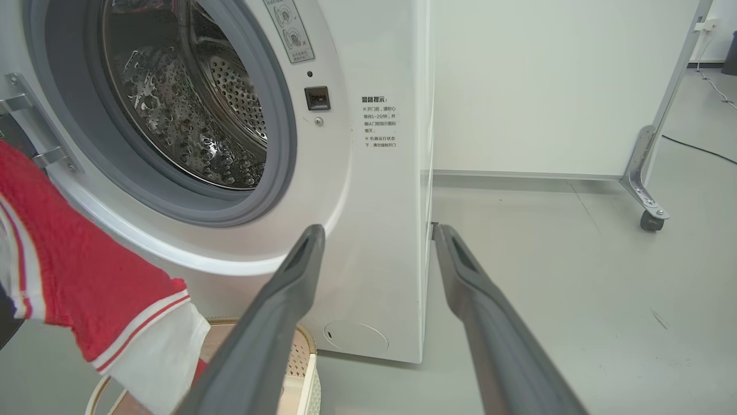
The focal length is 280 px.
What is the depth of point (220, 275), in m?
0.408
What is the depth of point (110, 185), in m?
0.378
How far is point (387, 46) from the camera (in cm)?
19.9
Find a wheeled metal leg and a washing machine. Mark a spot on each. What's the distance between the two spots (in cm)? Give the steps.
Wheeled metal leg: pixel (656, 215), depth ≈ 65.3 cm
Washing machine: pixel (223, 117), depth ≈ 64.7 cm
Offset in the image plane ≈ 105.0 cm
Depth offset = 65.3 - 64.7 = 0.6 cm
Straight-line distance = √(offset in the image plane² + depth offset²) = √(105.0² + 0.6²) = 105.0 cm
